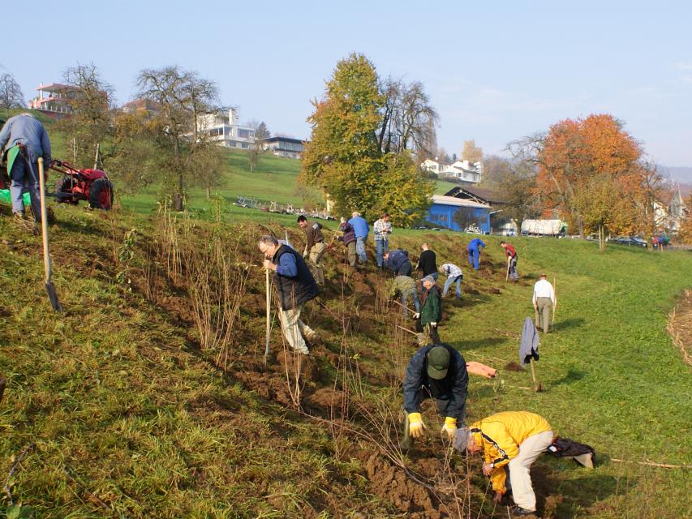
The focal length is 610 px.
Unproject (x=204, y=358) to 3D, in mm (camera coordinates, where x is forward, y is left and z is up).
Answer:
(6581, 1502, -1062)

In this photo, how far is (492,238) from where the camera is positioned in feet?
96.3

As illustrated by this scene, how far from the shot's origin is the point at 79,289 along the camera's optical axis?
7058 mm

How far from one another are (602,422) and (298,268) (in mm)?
4586

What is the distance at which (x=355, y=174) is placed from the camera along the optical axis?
31843 mm

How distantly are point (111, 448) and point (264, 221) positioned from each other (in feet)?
45.9

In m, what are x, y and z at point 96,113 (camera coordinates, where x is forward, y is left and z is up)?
(25.13, 10.11, 5.94)

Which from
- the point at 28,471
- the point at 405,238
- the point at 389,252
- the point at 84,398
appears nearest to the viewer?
the point at 28,471

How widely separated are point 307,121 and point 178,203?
14357 mm

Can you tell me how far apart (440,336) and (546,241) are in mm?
24412

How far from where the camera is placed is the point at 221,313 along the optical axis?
8.61 meters

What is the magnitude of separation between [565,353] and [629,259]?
23855 millimetres

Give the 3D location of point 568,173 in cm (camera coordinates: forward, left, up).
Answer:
(4932, -1820, 700)

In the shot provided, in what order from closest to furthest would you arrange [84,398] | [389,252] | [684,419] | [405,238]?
1. [84,398]
2. [684,419]
3. [389,252]
4. [405,238]

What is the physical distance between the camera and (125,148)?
2414 centimetres

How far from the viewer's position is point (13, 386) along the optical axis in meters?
4.83

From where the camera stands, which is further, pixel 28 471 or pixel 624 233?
pixel 624 233

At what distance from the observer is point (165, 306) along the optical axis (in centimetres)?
790

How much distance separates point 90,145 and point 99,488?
22.6 metres

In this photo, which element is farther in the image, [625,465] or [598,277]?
[598,277]

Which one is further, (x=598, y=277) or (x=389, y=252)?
(x=598, y=277)

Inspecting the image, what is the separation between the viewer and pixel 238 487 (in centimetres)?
433

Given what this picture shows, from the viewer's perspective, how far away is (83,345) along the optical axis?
5800 mm
